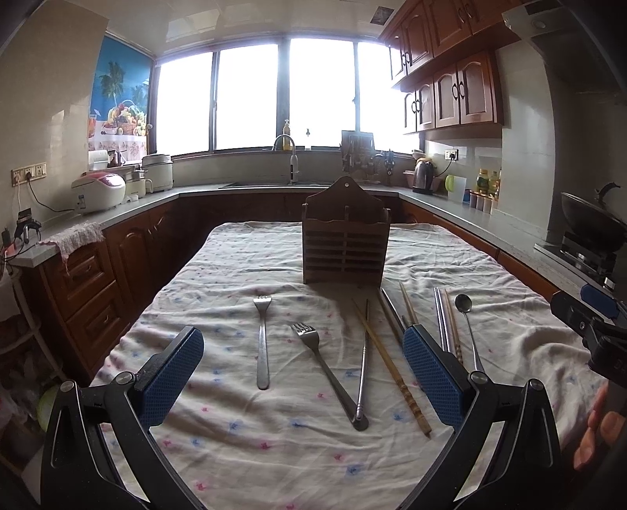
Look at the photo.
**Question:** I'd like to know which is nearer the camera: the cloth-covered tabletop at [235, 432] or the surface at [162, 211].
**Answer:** cloth-covered tabletop at [235, 432]

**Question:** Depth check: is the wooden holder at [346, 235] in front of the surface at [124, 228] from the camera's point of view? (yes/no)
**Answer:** Yes

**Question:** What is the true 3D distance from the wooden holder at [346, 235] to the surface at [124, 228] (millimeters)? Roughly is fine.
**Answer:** 1040

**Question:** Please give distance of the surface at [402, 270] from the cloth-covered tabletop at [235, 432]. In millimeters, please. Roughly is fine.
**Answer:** 432

